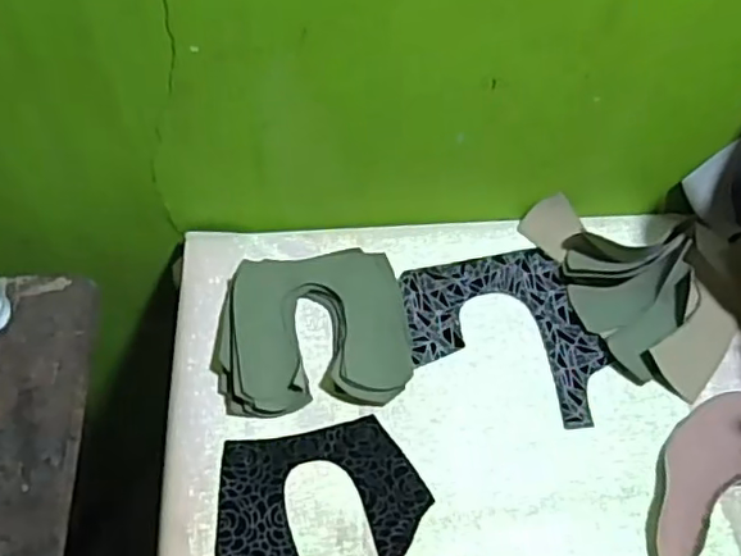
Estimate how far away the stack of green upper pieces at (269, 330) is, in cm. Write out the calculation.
Edge pixels: (211, 359), (412, 359)
Physical span ~ 17.1 cm
Apparent span = 412 - 211 = 201 px
Focal length ~ 750 px
Distance = focal length * physical span / apparent span = 750 * 17.1 / 201 = 63.8 cm
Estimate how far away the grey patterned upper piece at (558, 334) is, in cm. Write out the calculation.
Edge pixels: (411, 354), (609, 354)
Physical span ~ 17.3 cm
Apparent span = 609 - 411 = 198 px
Distance = focal length * physical span / apparent span = 750 * 17.3 / 198 = 65.5 cm
